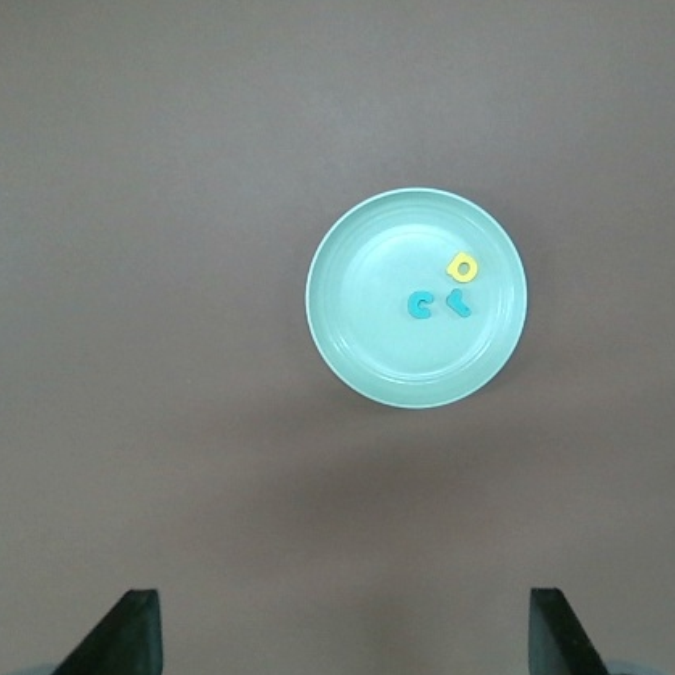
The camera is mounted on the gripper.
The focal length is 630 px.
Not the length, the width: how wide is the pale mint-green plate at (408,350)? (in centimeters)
My estimate is 20 cm.
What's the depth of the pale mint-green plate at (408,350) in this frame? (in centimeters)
Roughly 58 cm.
